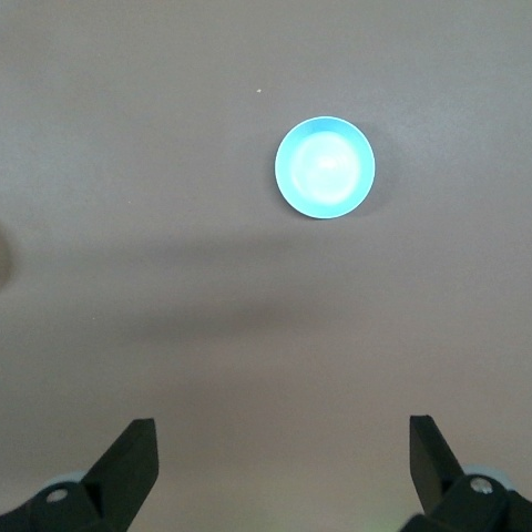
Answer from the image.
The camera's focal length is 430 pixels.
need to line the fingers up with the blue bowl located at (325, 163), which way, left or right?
Right
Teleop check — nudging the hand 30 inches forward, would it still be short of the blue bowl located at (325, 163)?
No
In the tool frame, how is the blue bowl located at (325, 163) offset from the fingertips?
1.2 inches right, then 5.8 inches up, then 15.9 inches forward
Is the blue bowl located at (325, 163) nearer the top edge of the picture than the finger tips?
Yes
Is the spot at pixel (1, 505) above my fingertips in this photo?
No
